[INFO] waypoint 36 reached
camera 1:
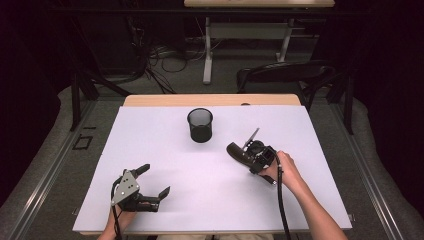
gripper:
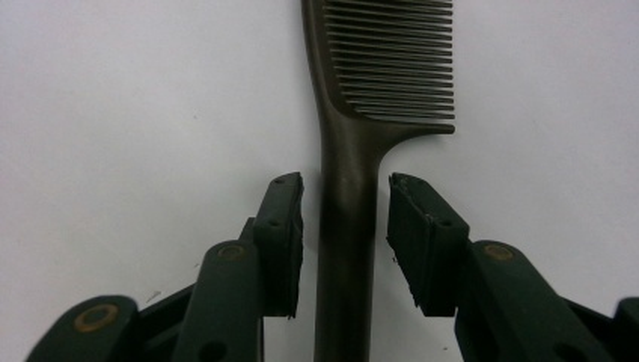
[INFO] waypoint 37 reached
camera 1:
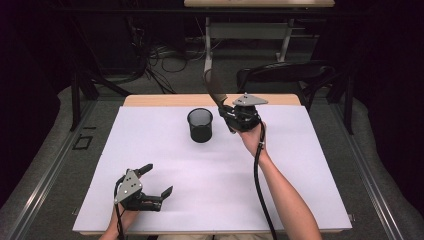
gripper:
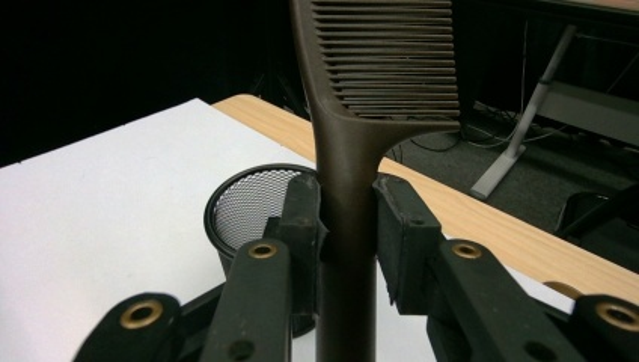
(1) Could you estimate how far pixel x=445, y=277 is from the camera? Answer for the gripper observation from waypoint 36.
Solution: 2.8 inches
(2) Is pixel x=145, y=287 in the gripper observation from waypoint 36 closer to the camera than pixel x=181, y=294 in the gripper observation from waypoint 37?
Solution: yes
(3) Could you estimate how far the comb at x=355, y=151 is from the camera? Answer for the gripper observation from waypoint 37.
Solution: 3.8 inches
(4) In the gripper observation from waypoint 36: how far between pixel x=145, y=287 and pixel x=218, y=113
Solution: 2.6 inches
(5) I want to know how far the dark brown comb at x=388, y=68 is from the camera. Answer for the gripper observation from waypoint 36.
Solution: 3.6 inches
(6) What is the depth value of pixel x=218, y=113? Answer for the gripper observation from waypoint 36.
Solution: 4.4 inches
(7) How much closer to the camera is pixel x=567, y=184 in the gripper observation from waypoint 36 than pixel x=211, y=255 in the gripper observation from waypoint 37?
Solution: 6.9 inches
